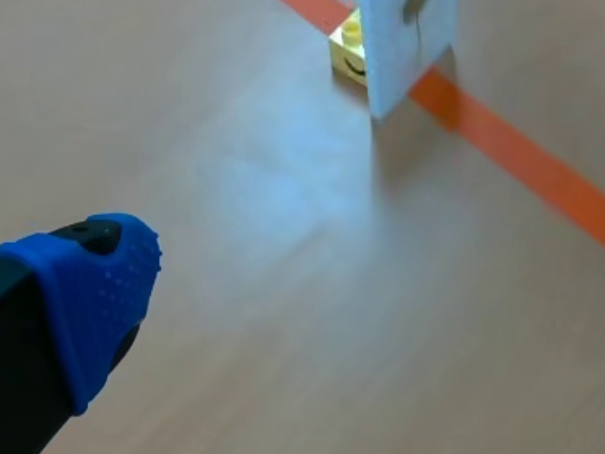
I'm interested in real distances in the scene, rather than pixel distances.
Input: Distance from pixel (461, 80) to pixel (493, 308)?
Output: 101 millimetres
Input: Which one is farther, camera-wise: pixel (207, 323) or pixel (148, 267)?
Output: pixel (207, 323)
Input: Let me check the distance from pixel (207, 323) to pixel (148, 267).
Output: 138 millimetres
